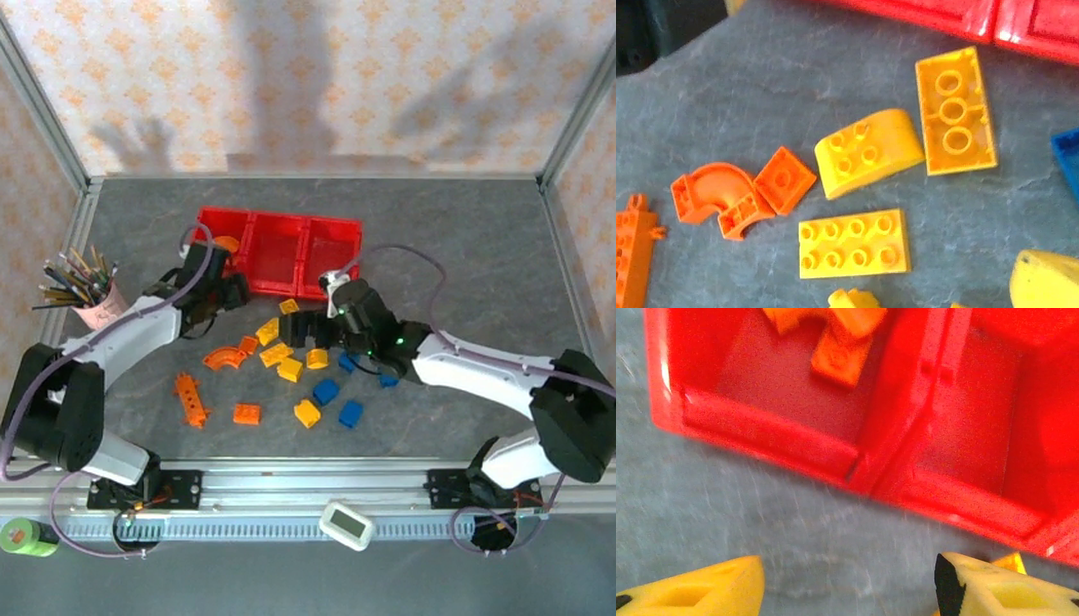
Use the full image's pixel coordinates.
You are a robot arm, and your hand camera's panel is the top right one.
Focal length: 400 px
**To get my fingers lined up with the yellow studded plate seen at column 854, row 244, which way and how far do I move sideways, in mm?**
Right: 25 millimeters

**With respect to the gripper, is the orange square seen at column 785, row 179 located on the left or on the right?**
Left

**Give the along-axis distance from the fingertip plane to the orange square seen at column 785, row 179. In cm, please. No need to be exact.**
About 15 centimeters

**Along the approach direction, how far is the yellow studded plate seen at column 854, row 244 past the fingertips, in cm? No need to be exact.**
About 10 centimeters

